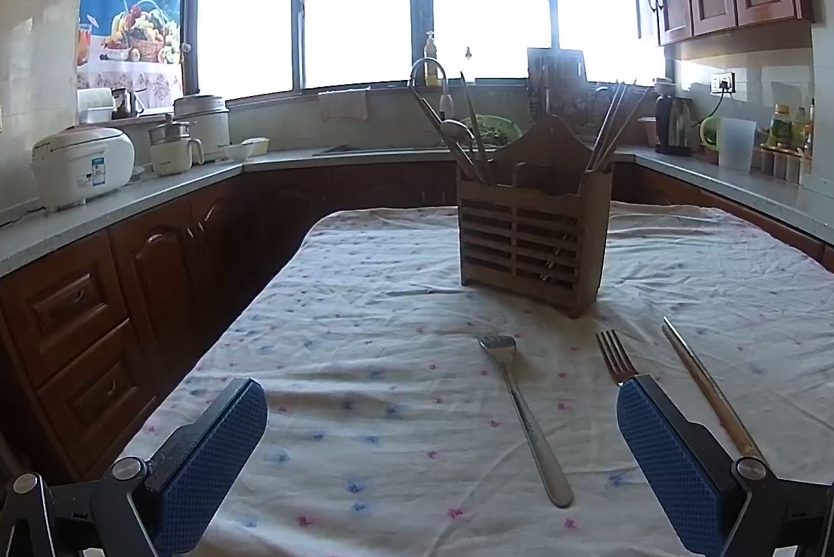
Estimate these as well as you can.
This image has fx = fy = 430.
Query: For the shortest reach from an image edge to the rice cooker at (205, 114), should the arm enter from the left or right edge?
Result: left
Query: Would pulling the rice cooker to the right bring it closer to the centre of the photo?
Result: yes
